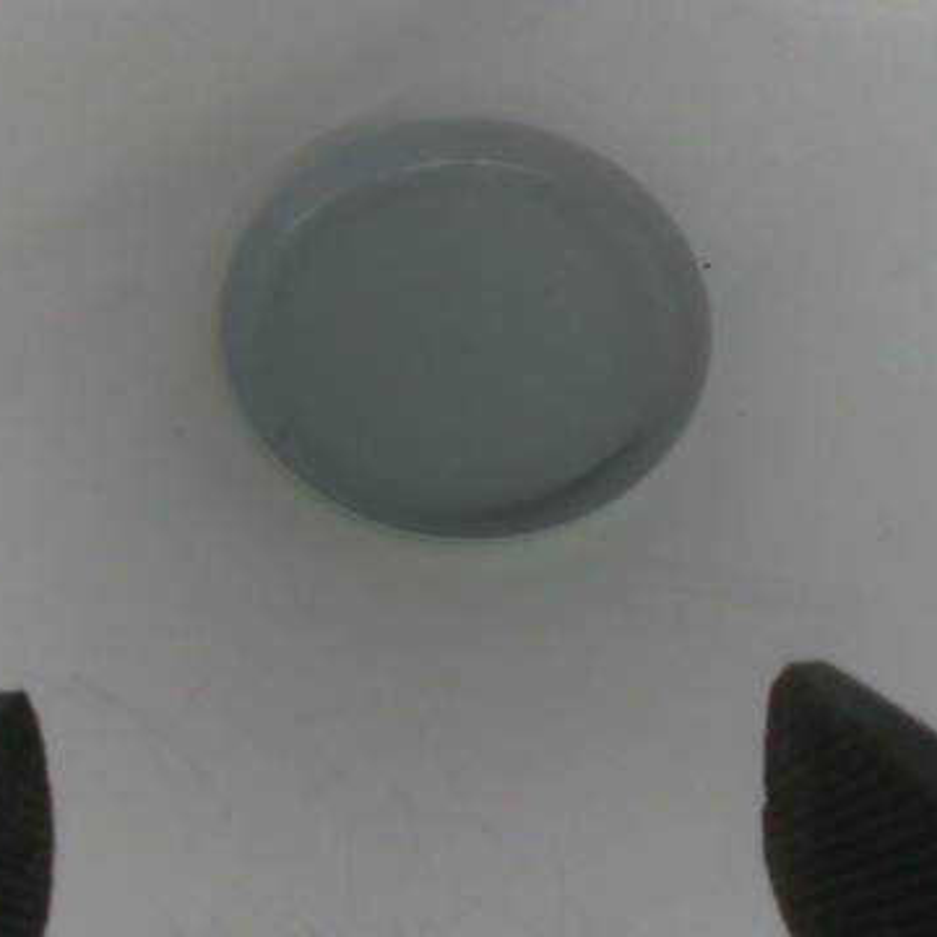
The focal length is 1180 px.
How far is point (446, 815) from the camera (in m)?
0.395
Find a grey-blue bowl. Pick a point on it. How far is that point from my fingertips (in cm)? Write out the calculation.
Where the fingertips would meet: at (416, 776), depth ≈ 11.9 cm
Grey-blue bowl: at (467, 318), depth ≈ 48.1 cm
Ahead = object depth - fingertip depth = 48.1 - 11.9 = 36.2 cm
Right of the fingertips ≈ 3.3 cm
Down from the fingertips ≈ -9.2 cm
Distance = √(ahead² + right² + down²) = √(36.2² + 3.3² + (-9.2)²) = 37.5 cm
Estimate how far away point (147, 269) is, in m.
0.497
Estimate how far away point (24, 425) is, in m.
0.461
